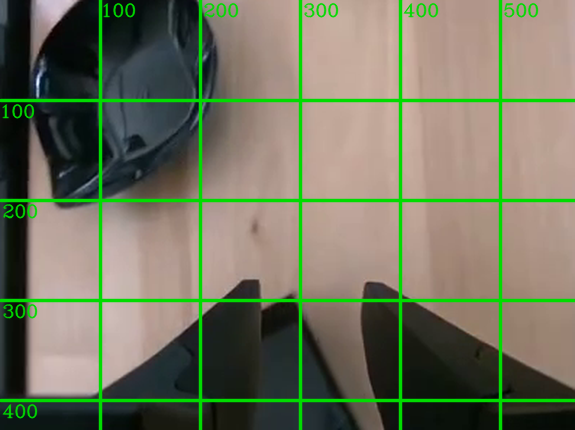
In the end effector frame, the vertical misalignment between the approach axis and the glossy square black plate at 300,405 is 6.2 cm down.
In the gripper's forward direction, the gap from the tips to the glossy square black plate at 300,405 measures 4.0 cm.
